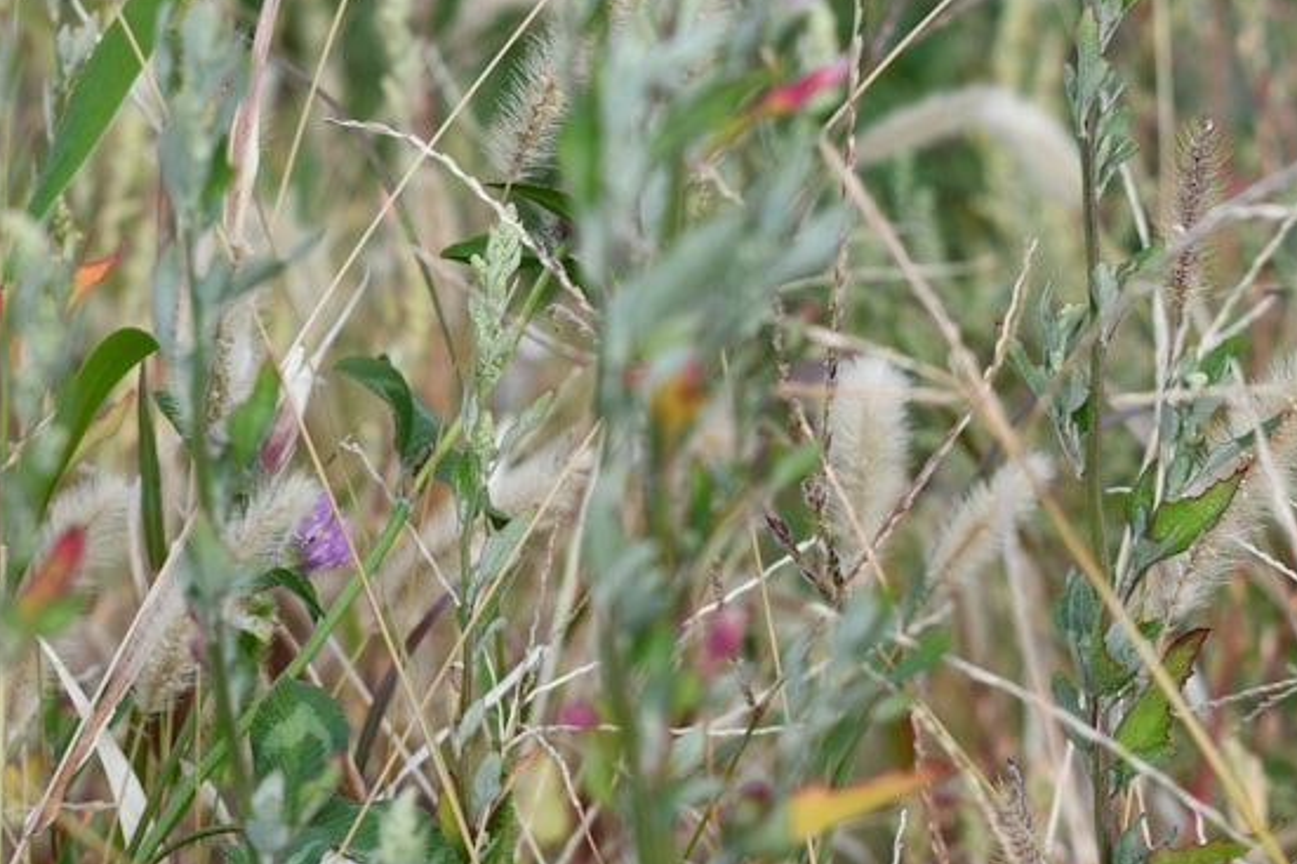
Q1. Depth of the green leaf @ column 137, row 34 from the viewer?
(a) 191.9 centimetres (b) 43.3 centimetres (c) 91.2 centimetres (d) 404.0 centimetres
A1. (c) 91.2 centimetres

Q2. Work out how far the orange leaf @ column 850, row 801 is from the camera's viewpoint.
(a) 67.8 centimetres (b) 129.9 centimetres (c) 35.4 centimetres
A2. (a) 67.8 centimetres

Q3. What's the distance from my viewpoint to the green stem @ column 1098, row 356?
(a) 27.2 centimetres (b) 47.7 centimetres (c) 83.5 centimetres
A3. (c) 83.5 centimetres

